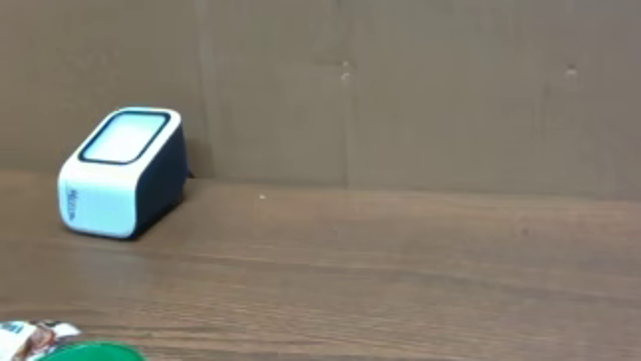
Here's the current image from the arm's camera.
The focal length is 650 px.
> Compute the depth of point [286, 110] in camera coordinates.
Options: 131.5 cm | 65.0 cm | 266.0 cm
65.0 cm
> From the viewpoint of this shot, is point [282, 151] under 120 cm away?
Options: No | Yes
Yes
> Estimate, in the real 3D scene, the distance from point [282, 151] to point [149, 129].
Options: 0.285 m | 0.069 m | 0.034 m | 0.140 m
0.140 m
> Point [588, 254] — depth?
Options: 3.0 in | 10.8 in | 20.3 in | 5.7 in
20.3 in
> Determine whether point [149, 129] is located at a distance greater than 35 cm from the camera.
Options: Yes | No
Yes
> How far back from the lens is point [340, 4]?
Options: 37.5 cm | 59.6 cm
59.6 cm
